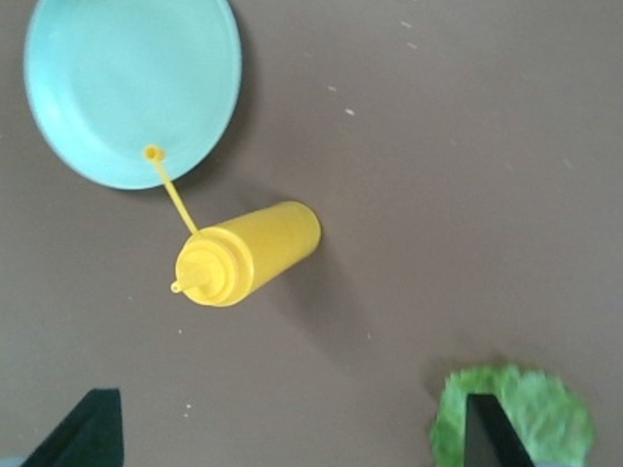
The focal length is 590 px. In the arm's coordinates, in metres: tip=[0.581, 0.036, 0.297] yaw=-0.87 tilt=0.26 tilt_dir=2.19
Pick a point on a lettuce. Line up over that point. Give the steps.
Lettuce: at (533, 420)
Where the gripper would land: (420, 233)
Offset right in the image ≈ 0.083 m
Offset up in the image ≈ -0.131 m
Image right, in the arm's axes = (cos(yaw), sin(yaw)) = (cos(-0.87), sin(-0.87)) = (0.645, -0.764)
Image up, in the arm's axes = (-sin(yaw), cos(yaw)) = (0.764, 0.645)
Move = offset right · image right + offset up · image up = 0.083 · (0.645, -0.764) + (-0.131) · (0.764, 0.645) = (-0.047, -0.148) m
Goal = tip + move = (0.581, 0.036) + (-0.047, -0.148) = (0.534, -0.112) m
Length of the move = √((-0.047)² + (-0.148)²) = 0.155 m
Lined up already (within 0.02 m)? 0.155 ≥ 0.02, so no
